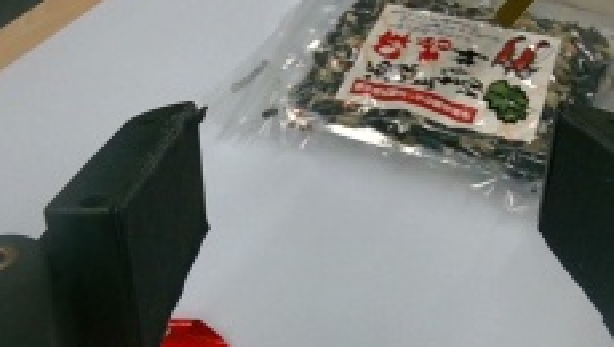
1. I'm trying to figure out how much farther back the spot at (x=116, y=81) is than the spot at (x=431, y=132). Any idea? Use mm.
~82 mm
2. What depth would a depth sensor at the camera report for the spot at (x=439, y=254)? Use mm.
~299 mm
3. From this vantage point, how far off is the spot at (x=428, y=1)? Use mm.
~406 mm
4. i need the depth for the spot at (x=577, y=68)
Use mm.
~351 mm
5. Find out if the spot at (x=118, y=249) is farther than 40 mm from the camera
yes
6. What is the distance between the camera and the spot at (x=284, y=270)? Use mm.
~304 mm
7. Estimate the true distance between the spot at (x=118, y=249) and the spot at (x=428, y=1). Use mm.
~372 mm
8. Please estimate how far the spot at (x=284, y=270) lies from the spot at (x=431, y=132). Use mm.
~113 mm
